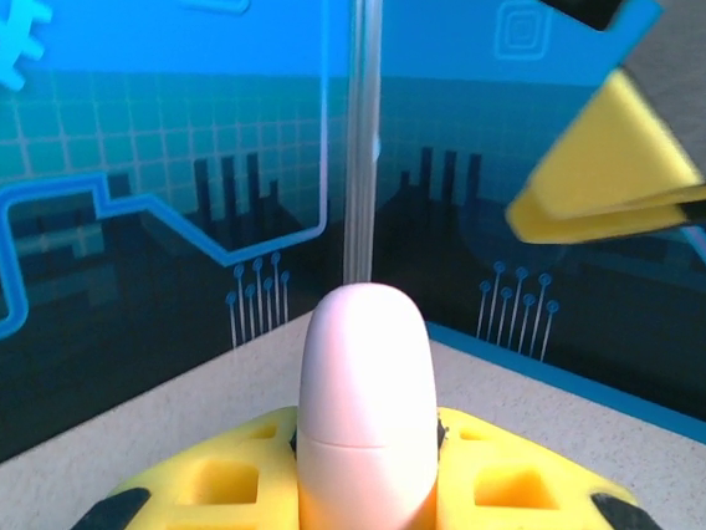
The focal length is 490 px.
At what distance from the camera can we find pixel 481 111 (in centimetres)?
71.3

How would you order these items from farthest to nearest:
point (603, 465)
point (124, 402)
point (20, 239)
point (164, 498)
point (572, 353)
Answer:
1. point (572, 353)
2. point (124, 402)
3. point (603, 465)
4. point (20, 239)
5. point (164, 498)

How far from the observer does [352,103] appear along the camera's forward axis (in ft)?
2.691

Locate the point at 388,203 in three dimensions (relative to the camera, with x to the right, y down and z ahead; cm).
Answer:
(6.3, -11.0, 86.7)

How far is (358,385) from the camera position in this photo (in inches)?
2.53

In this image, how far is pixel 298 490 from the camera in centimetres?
6.5

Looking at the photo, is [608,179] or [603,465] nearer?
[608,179]

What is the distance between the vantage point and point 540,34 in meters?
0.633

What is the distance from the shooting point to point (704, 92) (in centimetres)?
11.1

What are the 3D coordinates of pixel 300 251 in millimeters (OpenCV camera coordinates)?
(-90, -22, 826)

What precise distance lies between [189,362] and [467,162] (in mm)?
513

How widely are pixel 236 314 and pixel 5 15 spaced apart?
45.3cm

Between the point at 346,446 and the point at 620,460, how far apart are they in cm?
61.4

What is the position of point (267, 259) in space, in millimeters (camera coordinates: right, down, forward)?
(-135, -9, 771)

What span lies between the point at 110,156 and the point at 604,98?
0.548 metres

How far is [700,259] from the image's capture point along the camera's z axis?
1.922 ft

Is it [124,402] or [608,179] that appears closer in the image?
[608,179]

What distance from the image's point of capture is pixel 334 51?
77.2cm

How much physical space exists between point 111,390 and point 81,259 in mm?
177

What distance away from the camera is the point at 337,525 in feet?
0.202

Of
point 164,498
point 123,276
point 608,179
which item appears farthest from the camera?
point 123,276

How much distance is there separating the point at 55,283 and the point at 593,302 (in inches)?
27.07

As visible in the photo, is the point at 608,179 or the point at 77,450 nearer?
the point at 608,179
